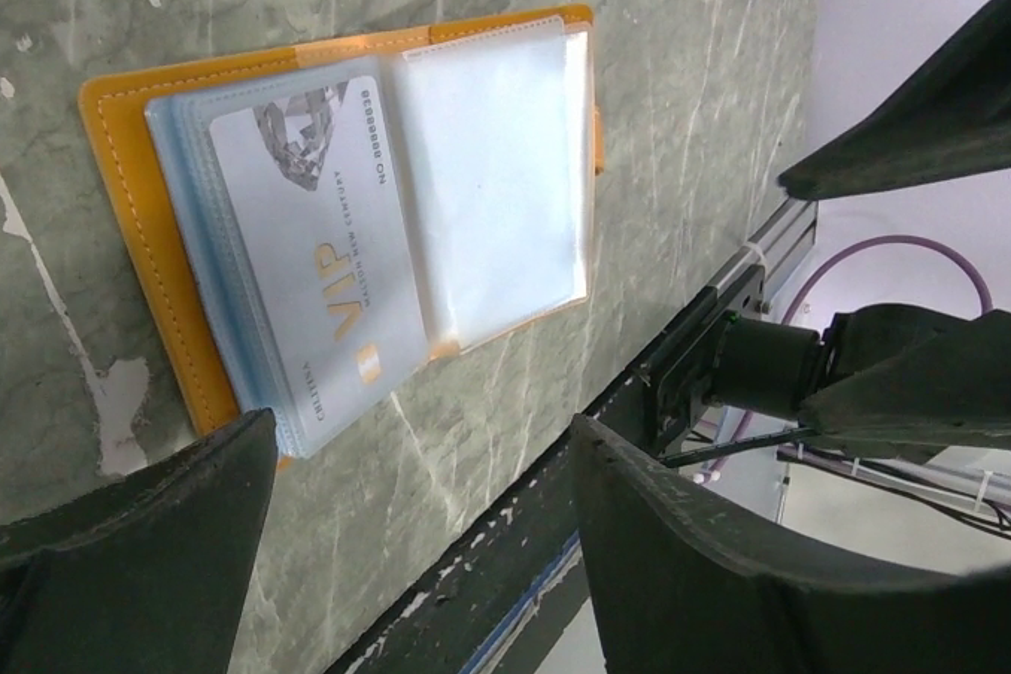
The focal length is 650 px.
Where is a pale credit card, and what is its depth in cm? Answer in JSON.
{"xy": [301, 145], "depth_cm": 15.5}
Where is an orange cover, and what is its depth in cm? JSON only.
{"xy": [117, 96], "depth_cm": 12.6}
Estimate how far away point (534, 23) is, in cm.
18.3
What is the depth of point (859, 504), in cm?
94.0
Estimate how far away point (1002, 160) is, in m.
0.127
